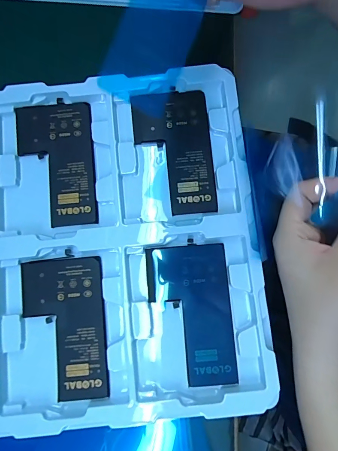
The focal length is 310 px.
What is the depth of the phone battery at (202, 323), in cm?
24.4
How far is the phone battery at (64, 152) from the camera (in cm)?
26.2
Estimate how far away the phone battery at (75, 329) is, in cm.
24.4
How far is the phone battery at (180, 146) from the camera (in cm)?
26.2
